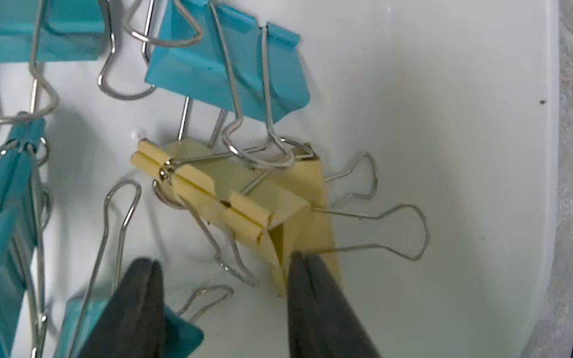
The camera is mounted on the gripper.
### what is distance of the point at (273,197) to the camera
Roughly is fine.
6 inches.

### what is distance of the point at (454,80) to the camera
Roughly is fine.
7 inches.

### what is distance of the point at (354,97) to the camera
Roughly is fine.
8 inches.

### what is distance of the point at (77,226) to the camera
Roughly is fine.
6 inches.

